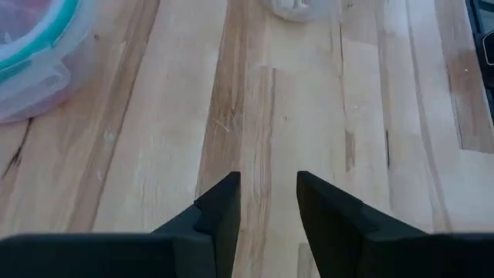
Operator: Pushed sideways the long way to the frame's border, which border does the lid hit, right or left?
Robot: Right.
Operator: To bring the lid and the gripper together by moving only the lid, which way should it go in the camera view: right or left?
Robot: Right.
